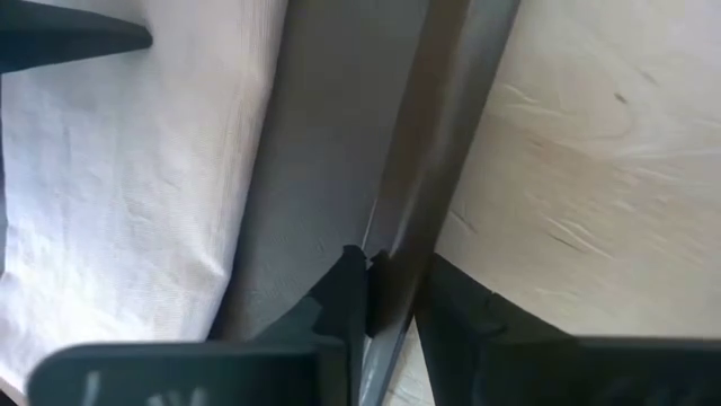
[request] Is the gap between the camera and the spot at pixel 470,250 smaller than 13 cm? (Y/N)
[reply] Y
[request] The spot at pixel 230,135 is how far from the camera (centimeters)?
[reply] around 11.7 cm
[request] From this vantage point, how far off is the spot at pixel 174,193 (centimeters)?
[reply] around 13.0 cm
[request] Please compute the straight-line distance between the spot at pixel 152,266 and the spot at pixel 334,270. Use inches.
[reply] around 3.8 in
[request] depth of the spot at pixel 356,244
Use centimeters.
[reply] around 10.7 cm
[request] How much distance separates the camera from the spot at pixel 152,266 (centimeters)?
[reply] around 14.4 cm
